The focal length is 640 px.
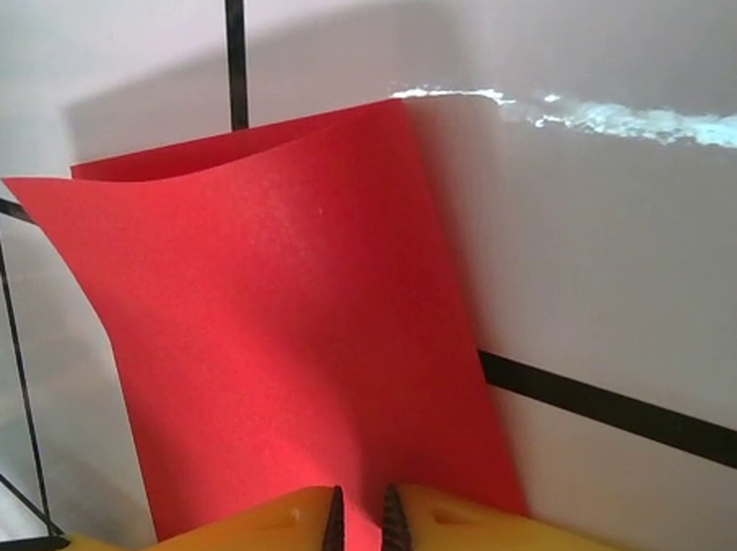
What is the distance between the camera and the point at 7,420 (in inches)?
7.70

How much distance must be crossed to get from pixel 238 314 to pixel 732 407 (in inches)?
2.66

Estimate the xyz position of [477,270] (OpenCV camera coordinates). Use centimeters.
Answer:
(1.3, -0.1, 7.5)

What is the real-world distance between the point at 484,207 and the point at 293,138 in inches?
1.15

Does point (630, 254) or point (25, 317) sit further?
point (25, 317)

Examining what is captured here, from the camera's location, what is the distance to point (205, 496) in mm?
128

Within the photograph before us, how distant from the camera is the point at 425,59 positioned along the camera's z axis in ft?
0.238

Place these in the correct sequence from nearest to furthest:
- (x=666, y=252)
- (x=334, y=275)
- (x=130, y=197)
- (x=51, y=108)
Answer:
(x=666, y=252) < (x=334, y=275) < (x=130, y=197) < (x=51, y=108)

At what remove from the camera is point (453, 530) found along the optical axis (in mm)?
74

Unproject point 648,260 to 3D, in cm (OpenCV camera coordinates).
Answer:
(2.7, -0.1, 6.3)

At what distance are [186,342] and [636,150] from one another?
8.2 centimetres

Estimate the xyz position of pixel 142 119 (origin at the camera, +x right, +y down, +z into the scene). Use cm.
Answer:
(-3.9, -2.7, 11.0)

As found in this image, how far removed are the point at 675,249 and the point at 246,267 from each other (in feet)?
0.187

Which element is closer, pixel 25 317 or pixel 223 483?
pixel 223 483

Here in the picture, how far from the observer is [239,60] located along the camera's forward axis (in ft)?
0.299

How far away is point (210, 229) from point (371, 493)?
46mm

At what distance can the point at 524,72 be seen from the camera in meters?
0.066

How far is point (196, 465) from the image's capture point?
0.127 m

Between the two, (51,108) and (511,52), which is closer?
(511,52)

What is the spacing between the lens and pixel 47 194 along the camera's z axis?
119 mm

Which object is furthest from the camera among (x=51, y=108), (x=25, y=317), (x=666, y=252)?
(x=25, y=317)

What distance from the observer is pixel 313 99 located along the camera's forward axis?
8.4 centimetres
